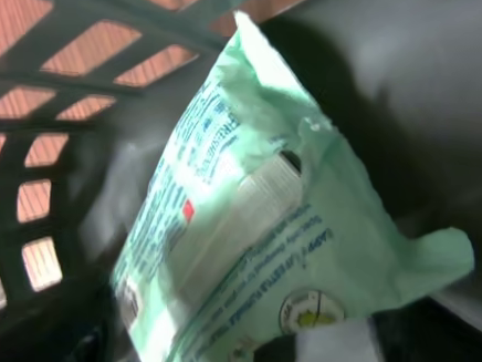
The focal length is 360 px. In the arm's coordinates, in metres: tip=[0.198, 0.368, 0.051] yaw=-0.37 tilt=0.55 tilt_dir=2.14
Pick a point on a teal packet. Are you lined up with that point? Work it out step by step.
Teal packet: at (268, 255)
Spot straight below the gripper: (236, 290)
Offset right in the picture ≈ 0.016 m
Offset up in the picture ≈ 0.019 m
Picture right, in the arm's axes = (cos(yaw), sin(yaw)) = (cos(-0.37), sin(-0.37)) = (0.932, -0.362)
Picture up, in the arm's axes = (-sin(yaw), cos(yaw)) = (0.362, 0.932)
Move = offset right * picture right + offset up * picture up = 0.016 * (0.932, -0.362) + 0.019 * (0.362, 0.932) = (0.022, 0.012) m
New position = tip + move = (0.198, 0.368) + (0.022, 0.012) = (0.220, 0.380) m
Distance to move = sqrt(0.022^2 + 0.012^2) = 0.025 m
Lined up (within 0.02 m)? 0.025 >= 0.02, so no
